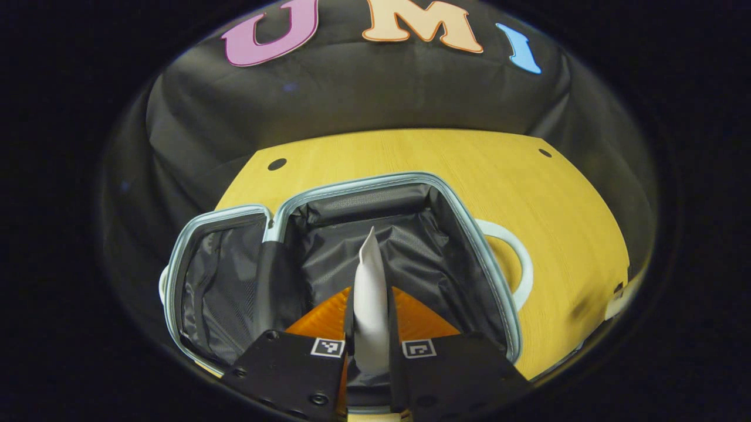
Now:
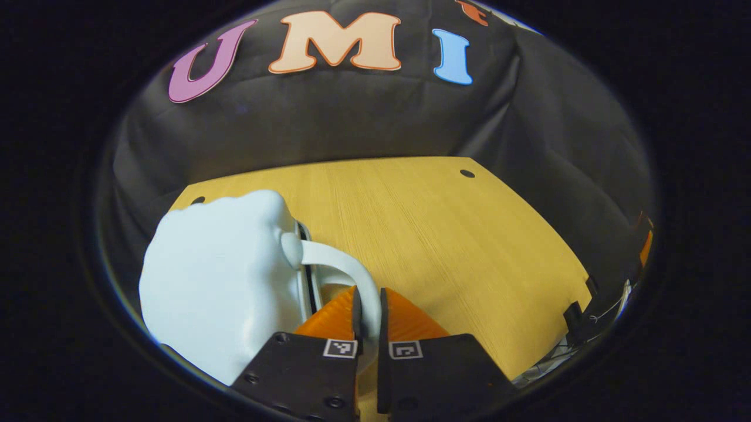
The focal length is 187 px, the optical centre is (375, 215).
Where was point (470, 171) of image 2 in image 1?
[546, 151]
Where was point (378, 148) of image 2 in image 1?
[467, 121]
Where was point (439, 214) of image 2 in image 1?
[530, 187]
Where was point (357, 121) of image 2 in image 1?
[450, 94]
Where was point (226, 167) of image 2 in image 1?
[309, 130]
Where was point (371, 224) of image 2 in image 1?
[484, 190]
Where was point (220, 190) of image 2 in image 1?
[304, 152]
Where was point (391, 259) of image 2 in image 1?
[506, 222]
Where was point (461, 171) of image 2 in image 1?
[539, 150]
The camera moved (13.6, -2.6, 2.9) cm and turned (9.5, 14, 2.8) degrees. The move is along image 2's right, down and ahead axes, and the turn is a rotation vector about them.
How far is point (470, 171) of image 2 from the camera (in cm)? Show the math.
Match in image 1: (546, 151)
Lens distortion: too large to triangulate
Depth ≈ 58.0 cm
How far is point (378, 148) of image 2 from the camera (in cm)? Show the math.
Match in image 1: (467, 121)
Lens distortion: too large to triangulate
Depth ≈ 55.1 cm
